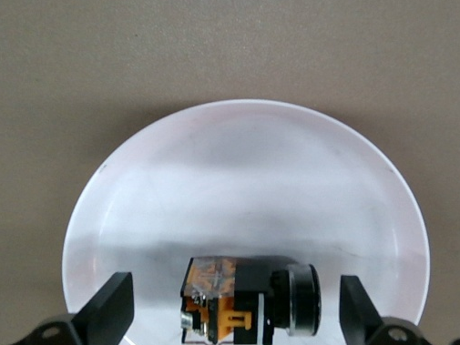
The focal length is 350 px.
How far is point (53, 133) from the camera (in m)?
0.178
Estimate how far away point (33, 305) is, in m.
0.195
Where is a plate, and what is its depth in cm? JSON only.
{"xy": [251, 177], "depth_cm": 18.4}
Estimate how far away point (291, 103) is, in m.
0.181
